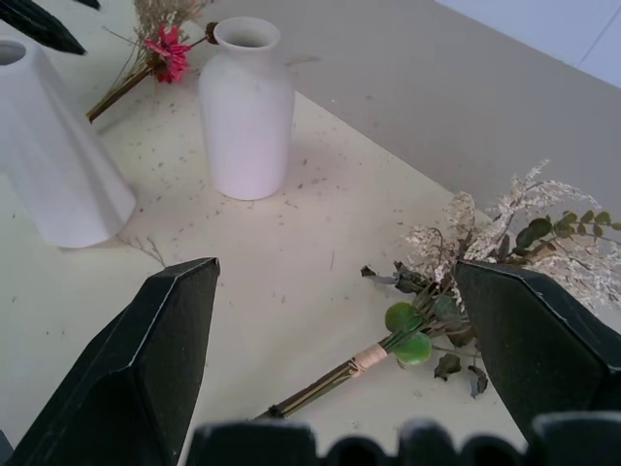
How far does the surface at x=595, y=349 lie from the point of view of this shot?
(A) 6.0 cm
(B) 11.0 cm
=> A
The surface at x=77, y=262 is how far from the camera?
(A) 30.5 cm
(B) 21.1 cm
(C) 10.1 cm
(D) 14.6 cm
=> A
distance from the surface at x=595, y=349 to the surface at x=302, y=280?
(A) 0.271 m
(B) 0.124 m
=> A
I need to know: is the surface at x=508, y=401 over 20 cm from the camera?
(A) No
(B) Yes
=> A
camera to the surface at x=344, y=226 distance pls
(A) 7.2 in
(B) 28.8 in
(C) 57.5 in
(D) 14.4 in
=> D
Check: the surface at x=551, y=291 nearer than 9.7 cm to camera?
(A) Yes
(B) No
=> A
